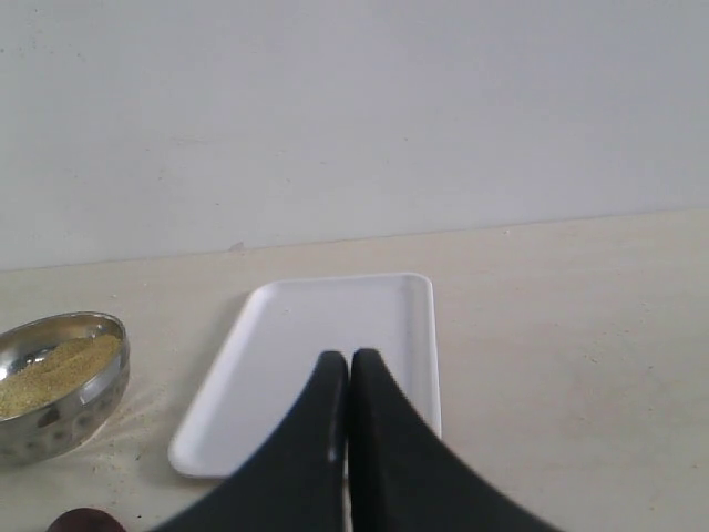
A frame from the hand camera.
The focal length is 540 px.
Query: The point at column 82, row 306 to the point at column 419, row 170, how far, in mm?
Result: roughly 425 millimetres
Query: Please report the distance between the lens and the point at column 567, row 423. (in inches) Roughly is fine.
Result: Roughly 15 inches from the viewpoint.
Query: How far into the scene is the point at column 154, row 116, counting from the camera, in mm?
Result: 646 millimetres from the camera.
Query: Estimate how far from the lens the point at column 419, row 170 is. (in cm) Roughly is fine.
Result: The point at column 419, row 170 sits about 66 centimetres away.
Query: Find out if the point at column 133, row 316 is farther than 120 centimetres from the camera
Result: no
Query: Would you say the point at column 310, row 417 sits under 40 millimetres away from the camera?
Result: no
